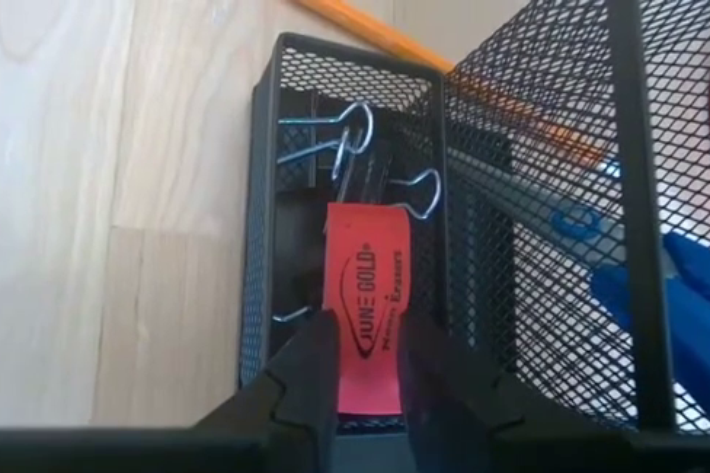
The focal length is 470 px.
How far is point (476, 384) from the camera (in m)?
0.072
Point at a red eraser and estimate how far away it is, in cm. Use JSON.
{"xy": [367, 304], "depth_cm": 10.7}
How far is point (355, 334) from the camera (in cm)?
10.6
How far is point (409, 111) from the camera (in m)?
0.150
